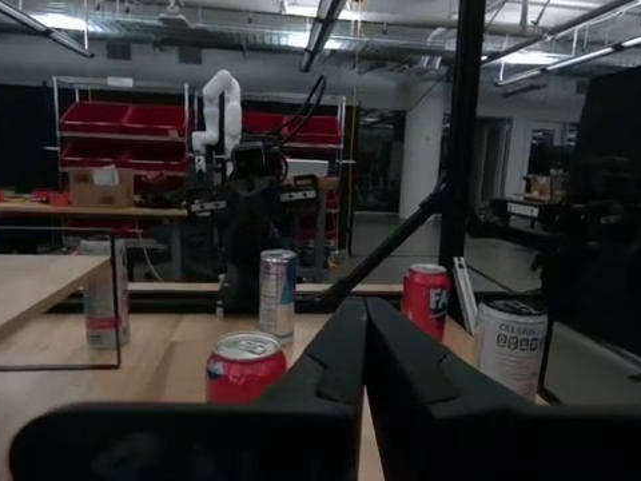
* **the spot at pixel (313, 317) vs the spot at pixel (6, 293) closest:** The spot at pixel (6, 293).
* **the spot at pixel (167, 353) vs the spot at pixel (261, 102) closest:** The spot at pixel (167, 353).
* **the spot at pixel (345, 96) vs the spot at pixel (100, 311) closest:** The spot at pixel (100, 311).
* **est. distance the spot at pixel (167, 353) to the spot at pixel (100, 311):** 10 cm.
